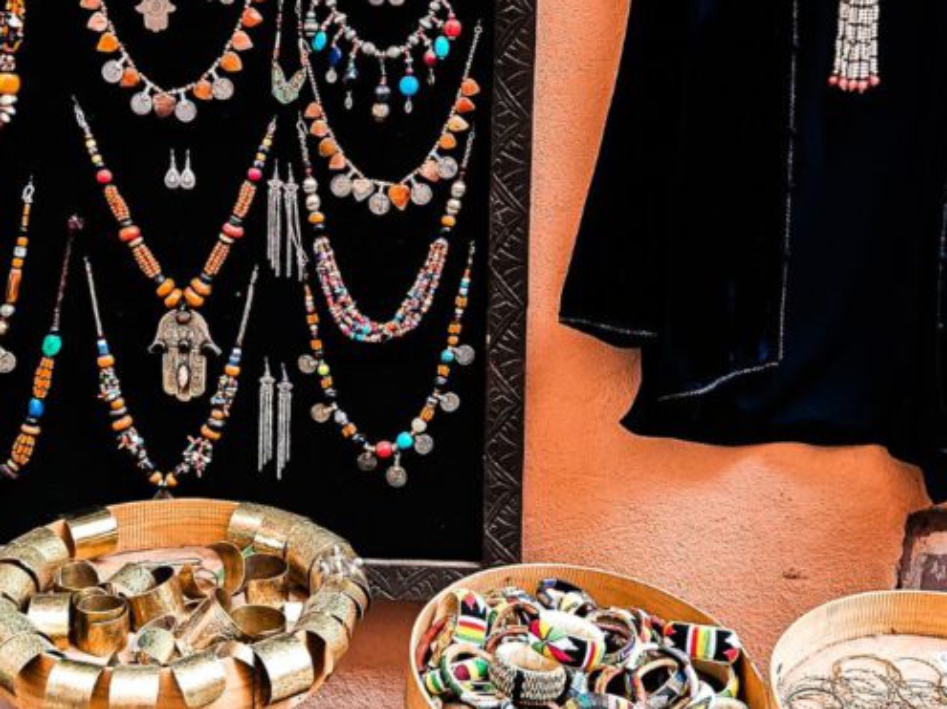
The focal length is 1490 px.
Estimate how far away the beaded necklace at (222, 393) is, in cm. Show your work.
Edge pixels: (84, 256), (173, 493)
Actual size: about 41.5 cm
Size in the image = sqrt((173 - 84)^2 + (493 - 256)^2) = 253 px
Depth = focal length * actual size / size in the image = 1490 * 41.5 / 253 = 244.4 cm
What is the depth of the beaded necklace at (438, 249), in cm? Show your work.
Edge pixels: (471, 132), (349, 341)
Actual size: about 38.5 cm
Size in the image = sqrt((471 - 349)^2 + (341 - 132)^2) = 242 px
Depth = focal length * actual size / size in the image = 1490 * 38.5 / 242 = 237.0 cm
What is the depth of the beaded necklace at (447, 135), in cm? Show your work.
Edge pixels: (308, 141), (479, 83)
Actual size: about 28.3 cm
Size in the image = sqrt((479 - 308)^2 + (141 - 83)^2) = 181 px
Depth = focal length * actual size / size in the image = 1490 * 28.3 / 181 = 233.0 cm
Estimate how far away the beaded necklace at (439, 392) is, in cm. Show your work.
Edge pixels: (473, 248), (389, 486)
Actual size: about 41.1 cm
Size in the image = sqrt((473 - 389)^2 + (486 - 248)^2) = 252 px
Depth = focal length * actual size / size in the image = 1490 * 41.1 / 252 = 243.0 cm
